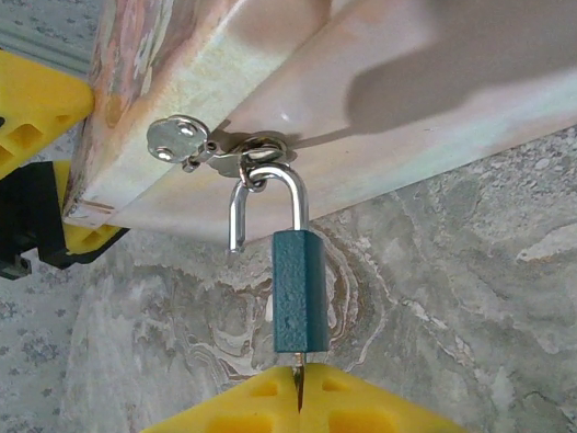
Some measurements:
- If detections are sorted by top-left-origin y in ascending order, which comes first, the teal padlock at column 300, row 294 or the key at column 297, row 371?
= the teal padlock
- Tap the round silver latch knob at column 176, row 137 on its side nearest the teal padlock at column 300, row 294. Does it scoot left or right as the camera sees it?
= left
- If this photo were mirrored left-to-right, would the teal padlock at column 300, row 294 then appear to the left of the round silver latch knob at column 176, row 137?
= yes
